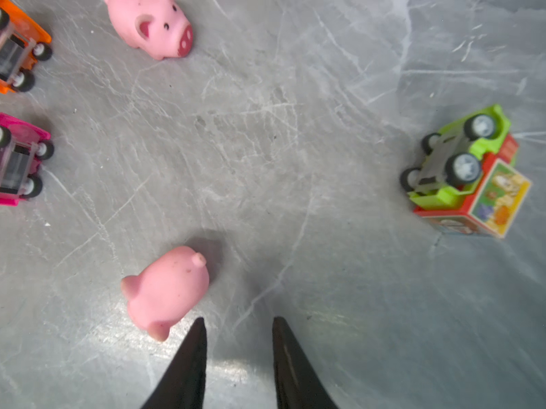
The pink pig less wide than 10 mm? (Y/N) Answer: N
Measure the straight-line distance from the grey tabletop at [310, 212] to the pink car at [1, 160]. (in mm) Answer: The grey tabletop and the pink car sit about 171 mm from each other.
